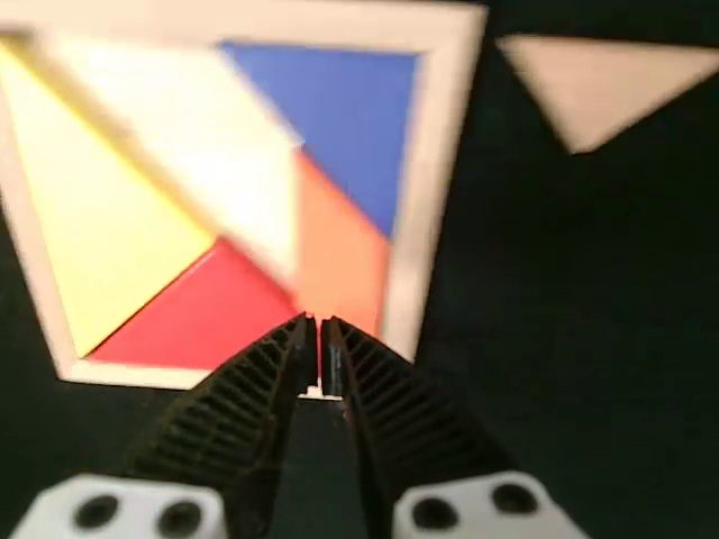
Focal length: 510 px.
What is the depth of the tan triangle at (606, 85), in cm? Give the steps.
True span ≈ 2.5 cm
Opposite edges: (604, 143), (609, 41)
Span in pixels = √((609 - 604)² + (143 - 41)²) = 102 px
Distance = focal length × true span / span in pixels = 510 × 2.5 / 102 = 12.5 cm
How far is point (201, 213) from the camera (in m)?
0.15
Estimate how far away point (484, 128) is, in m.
0.13
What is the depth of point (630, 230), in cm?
14.5
